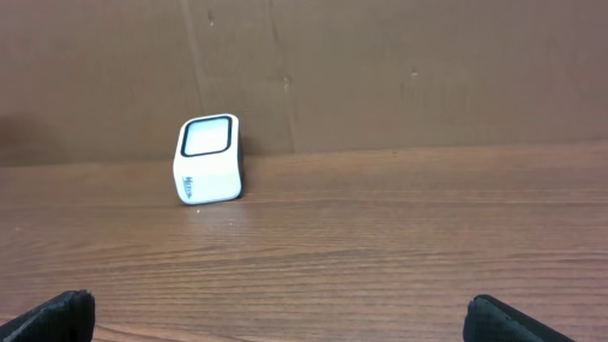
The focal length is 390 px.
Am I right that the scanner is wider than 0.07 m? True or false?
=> true
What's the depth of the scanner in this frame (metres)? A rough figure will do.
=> 0.52 m
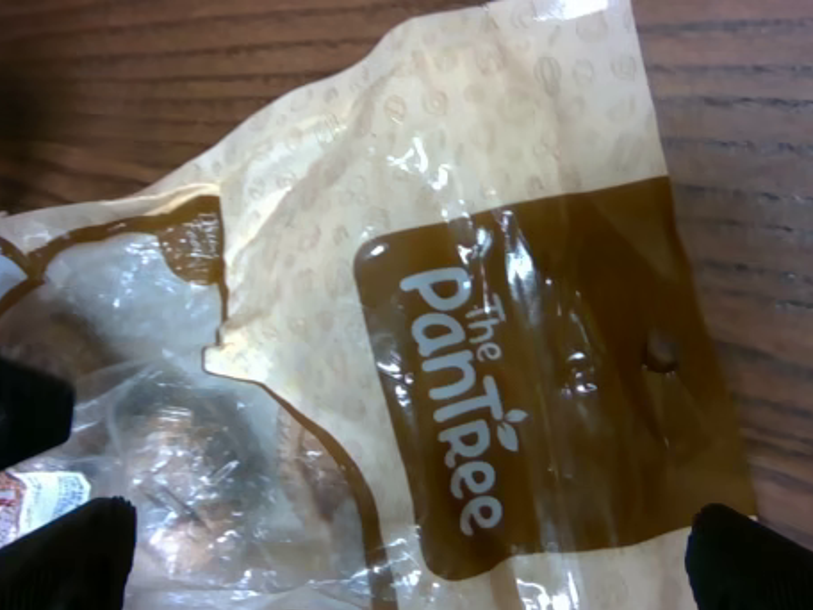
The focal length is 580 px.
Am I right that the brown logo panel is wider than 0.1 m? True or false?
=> false
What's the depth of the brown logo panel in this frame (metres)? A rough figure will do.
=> 0.12 m
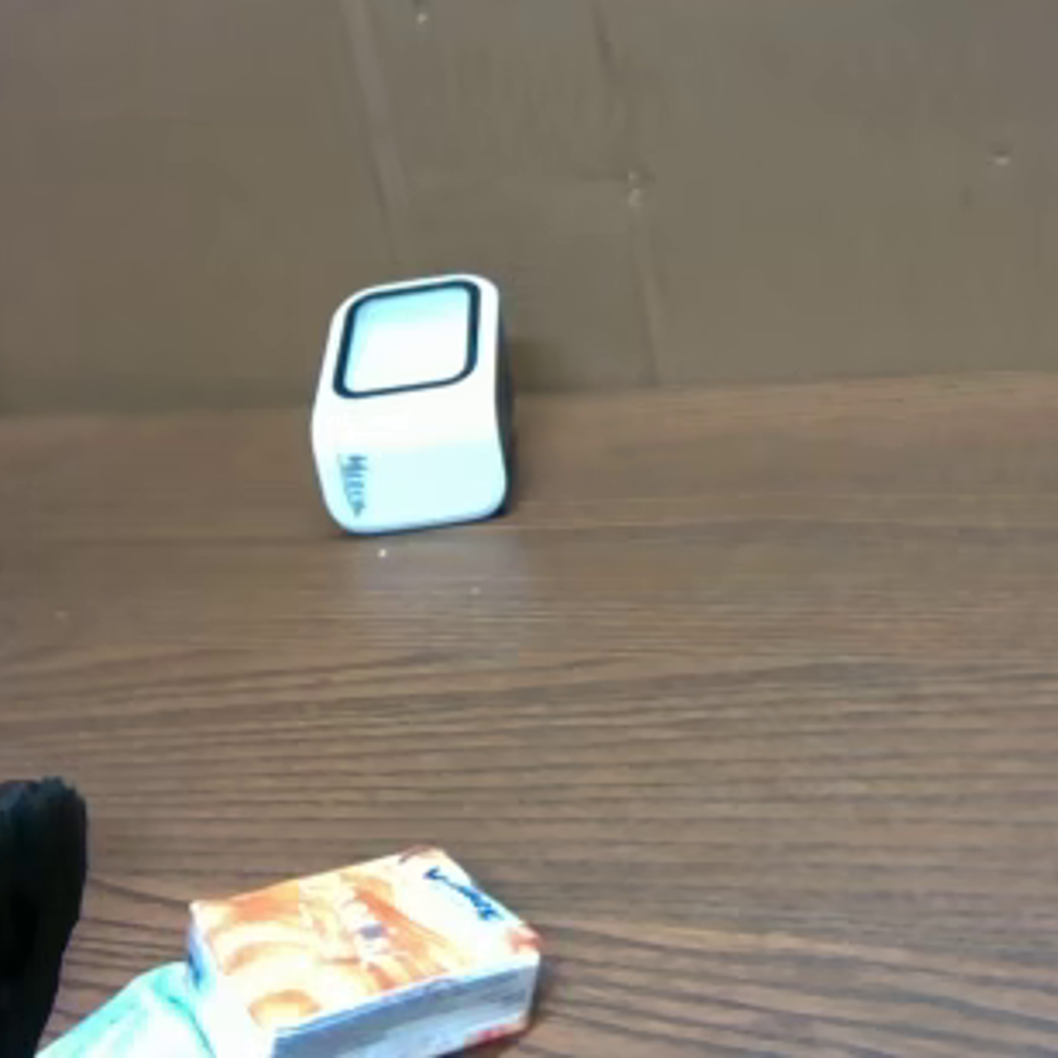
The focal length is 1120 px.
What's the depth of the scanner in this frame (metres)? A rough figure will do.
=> 0.52 m
